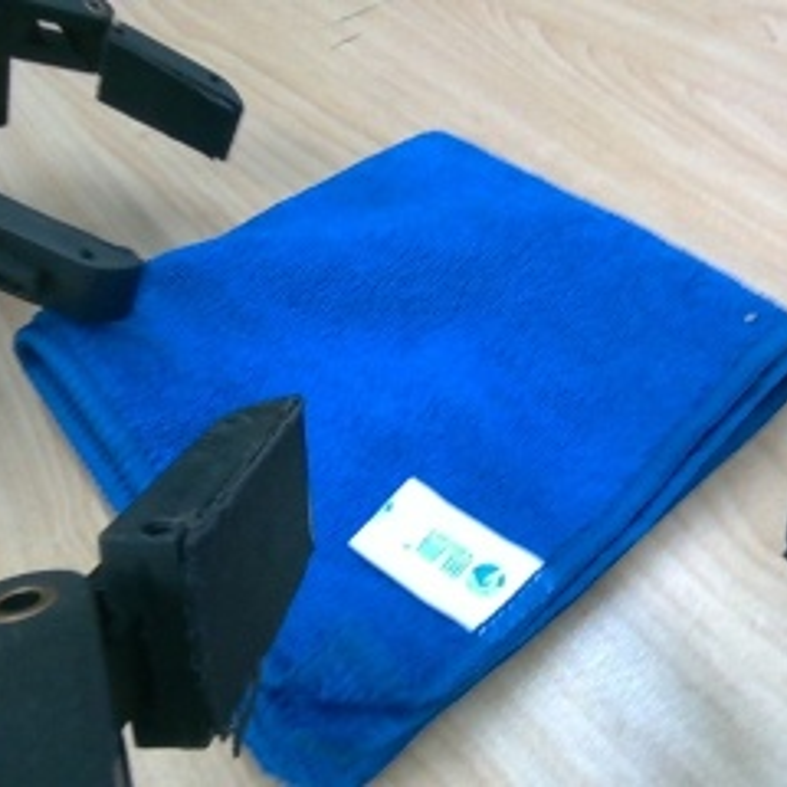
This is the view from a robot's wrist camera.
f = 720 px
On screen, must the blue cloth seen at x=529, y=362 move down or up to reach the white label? down
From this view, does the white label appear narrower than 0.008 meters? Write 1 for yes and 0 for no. 0
